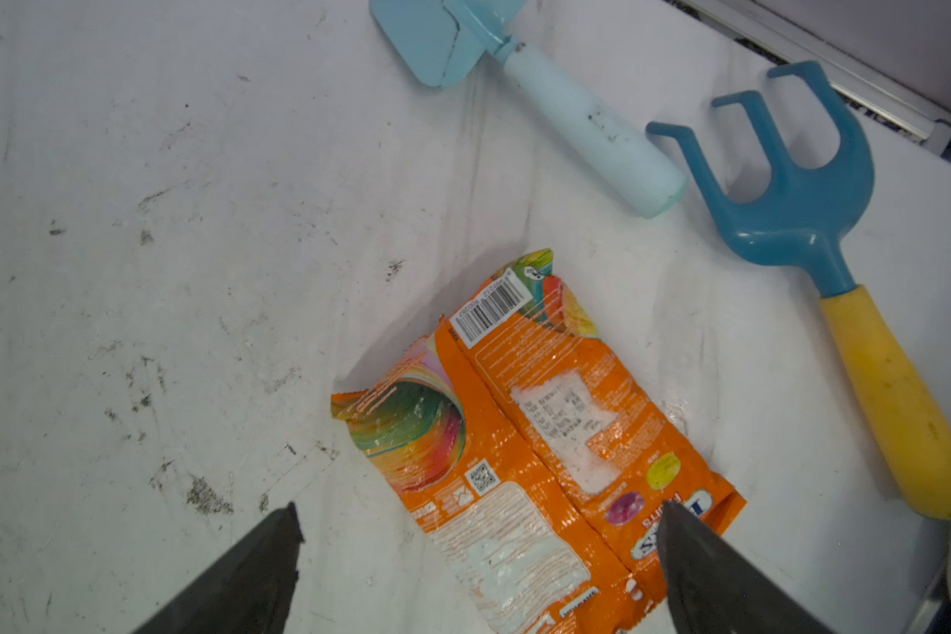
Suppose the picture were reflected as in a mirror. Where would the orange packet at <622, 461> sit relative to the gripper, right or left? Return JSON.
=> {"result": "left"}
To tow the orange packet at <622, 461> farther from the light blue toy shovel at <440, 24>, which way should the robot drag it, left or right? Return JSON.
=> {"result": "right"}
